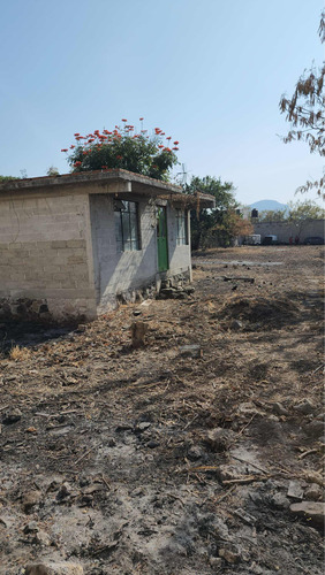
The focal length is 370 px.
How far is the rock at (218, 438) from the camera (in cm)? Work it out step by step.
Edge pixels: (202, 439), (233, 439)
Physical span: about 30.0 cm
Apparent span = 233 - 202 = 31 px
Depth = focal length * physical span / apparent span = 370 * 30.0 / 31 = 358.1 cm
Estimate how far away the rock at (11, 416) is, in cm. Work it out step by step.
Edge pixels: (2, 422), (21, 412)
Physical span: about 25.8 cm
Apparent span = sqrt((21 - 2)^2 + (422 - 412)^2) = 21 px
Depth = focal length * physical span / apparent span = 370 * 25.8 / 21 = 454.6 cm
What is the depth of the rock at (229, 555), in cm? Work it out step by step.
Edge pixels: (217, 552), (240, 560)
Physical span: about 14.7 cm
Apparent span = sqrt((240 - 217)^2 + (560 - 552)^2) = 24 px
Depth = focal length * physical span / apparent span = 370 * 14.7 / 24 = 226.6 cm
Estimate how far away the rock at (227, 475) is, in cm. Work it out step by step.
Edge pixels: (216, 474), (238, 474)
Physical span: about 18.3 cm
Apparent span = 238 - 216 = 22 px
Depth = focal length * physical span / apparent span = 370 * 18.3 / 22 = 307.8 cm
